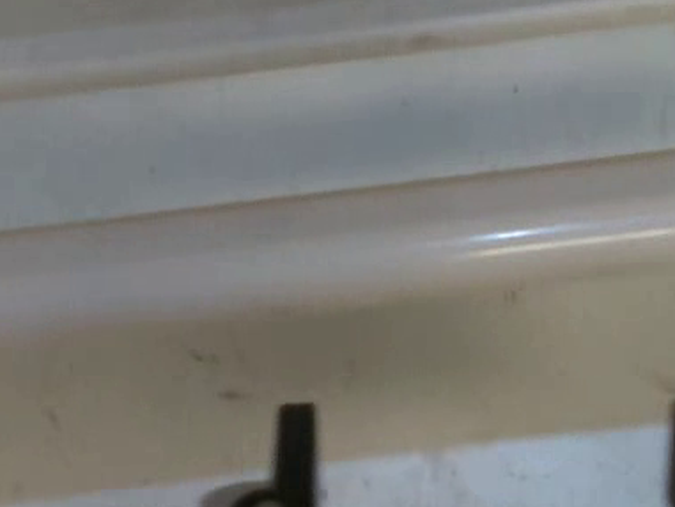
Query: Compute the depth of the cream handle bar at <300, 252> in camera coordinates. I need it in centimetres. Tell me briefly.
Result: Depth: 18.5 cm.
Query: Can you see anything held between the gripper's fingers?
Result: No, nothing can be seen held between the fingers.
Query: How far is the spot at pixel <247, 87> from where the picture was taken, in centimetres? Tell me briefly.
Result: Maybe 31.8 cm.
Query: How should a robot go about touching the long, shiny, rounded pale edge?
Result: It should approach slowly and press gently, since the smooth, glossy surface could be slippery or get scratched.
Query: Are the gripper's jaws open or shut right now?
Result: The gripper looks open, with its dark fingers spread apart.
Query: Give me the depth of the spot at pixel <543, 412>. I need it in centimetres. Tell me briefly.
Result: Approximately 28.8 cm.
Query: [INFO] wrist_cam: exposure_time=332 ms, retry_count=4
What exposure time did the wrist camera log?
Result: The wrist camera logged an exposure time of 332 ms.
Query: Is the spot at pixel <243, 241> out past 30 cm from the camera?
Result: No.
